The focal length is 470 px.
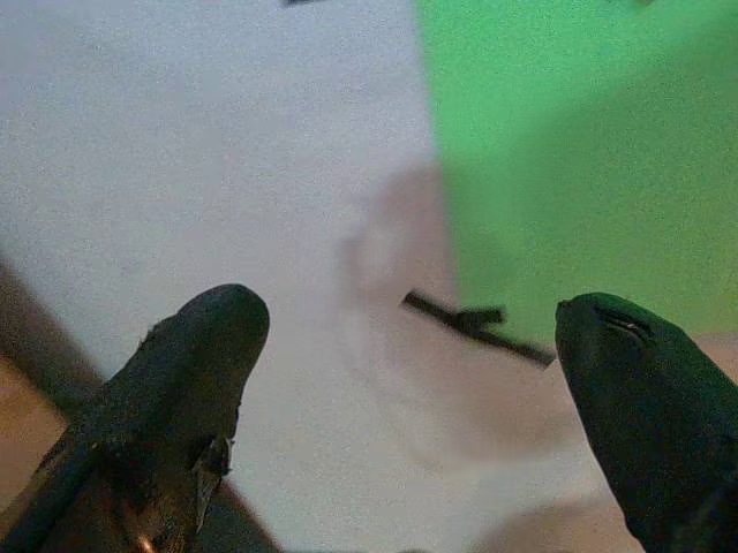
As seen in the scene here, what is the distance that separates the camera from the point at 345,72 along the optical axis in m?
0.245

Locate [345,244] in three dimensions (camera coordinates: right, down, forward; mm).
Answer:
(-18, -20, 308)

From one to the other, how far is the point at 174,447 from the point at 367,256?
0.819ft

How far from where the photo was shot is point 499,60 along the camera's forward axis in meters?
0.227

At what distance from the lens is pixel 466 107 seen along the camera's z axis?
243 millimetres

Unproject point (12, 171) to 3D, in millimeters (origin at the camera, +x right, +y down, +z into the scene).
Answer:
(-248, -72, 321)

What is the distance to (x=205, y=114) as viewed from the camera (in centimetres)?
27.3

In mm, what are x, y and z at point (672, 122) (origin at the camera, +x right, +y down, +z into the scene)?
(146, -75, 228)

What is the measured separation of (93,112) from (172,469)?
0.956 ft

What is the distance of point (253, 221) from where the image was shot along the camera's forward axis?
311mm

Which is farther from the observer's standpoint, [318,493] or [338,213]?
[318,493]

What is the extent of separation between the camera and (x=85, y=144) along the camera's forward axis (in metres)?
0.299

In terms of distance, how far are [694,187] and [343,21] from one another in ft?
0.654

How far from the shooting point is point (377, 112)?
0.255 metres

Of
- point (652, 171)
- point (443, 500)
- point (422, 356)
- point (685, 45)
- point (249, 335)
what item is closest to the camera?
point (249, 335)

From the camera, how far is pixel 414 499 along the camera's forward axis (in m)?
0.470

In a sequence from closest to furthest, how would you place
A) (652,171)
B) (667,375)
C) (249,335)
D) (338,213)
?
(667,375)
(249,335)
(652,171)
(338,213)

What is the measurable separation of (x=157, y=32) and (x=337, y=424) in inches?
12.81

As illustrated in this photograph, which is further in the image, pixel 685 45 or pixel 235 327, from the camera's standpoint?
pixel 685 45

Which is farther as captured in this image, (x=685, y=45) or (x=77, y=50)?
(x=77, y=50)

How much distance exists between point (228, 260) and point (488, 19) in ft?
0.731

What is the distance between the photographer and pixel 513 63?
22.7 cm

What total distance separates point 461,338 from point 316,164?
156mm
